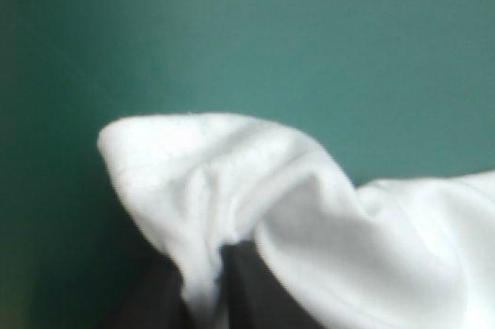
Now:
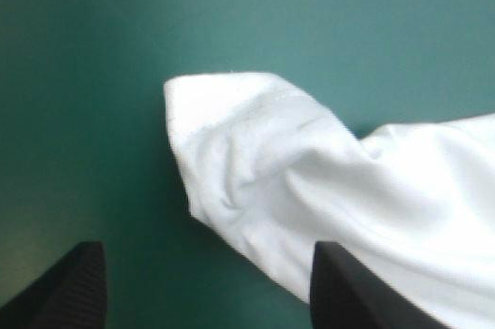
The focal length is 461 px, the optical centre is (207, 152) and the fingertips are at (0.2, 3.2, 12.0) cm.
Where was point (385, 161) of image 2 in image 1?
[383, 220]
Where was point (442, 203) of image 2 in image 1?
[453, 278]
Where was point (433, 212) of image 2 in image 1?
[442, 291]
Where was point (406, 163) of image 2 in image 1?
[407, 226]
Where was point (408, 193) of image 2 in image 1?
[411, 263]
